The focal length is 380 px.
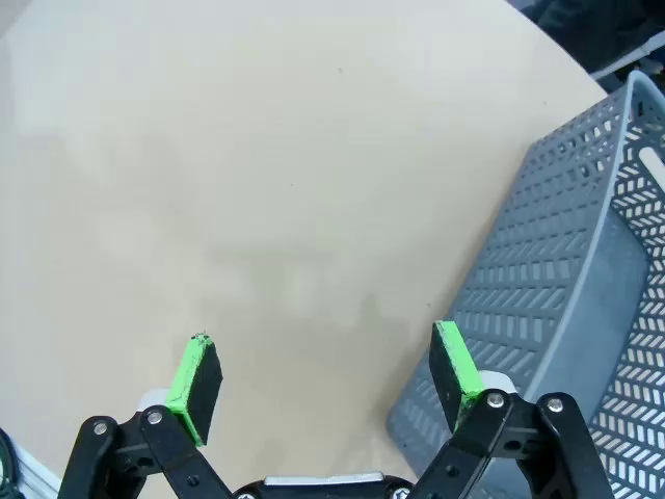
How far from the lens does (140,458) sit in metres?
0.085

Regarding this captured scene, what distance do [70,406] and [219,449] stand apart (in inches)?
4.58

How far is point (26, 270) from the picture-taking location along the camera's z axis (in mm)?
212

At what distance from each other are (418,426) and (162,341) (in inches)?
6.73

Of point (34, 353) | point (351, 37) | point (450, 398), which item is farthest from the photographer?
point (351, 37)

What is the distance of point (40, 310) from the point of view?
21.3 centimetres

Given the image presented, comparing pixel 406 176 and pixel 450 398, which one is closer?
pixel 450 398

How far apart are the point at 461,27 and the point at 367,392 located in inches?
12.63

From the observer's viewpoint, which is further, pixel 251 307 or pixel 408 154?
pixel 408 154

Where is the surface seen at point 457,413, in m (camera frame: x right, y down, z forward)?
(0.037, 0.044, 0.100)

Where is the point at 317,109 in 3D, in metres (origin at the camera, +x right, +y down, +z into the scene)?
(-0.011, -0.109, 0.257)

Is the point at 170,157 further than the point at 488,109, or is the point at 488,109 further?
the point at 488,109

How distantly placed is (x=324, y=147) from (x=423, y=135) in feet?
0.253

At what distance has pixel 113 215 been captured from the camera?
8.95 inches

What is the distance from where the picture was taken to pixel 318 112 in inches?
10.09

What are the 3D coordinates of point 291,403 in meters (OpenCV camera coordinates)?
(-0.027, 0.096, 0.241)

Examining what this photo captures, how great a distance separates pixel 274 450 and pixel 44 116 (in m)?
0.308

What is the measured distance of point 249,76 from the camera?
0.250 metres

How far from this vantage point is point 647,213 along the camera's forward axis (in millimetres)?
266

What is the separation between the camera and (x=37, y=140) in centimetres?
21.7

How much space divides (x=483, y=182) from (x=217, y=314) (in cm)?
22.0

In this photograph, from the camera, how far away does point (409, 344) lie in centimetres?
25.7

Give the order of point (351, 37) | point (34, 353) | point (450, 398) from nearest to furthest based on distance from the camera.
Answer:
point (450, 398)
point (34, 353)
point (351, 37)
